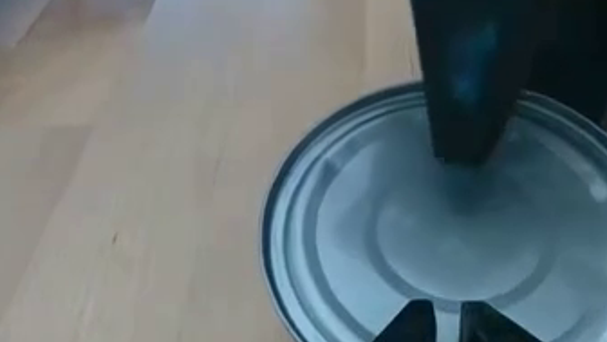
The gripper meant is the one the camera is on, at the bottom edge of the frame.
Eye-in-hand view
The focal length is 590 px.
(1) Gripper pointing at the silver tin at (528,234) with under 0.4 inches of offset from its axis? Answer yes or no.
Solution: no
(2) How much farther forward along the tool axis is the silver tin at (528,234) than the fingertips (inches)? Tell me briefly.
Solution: 1.1 inches ahead.
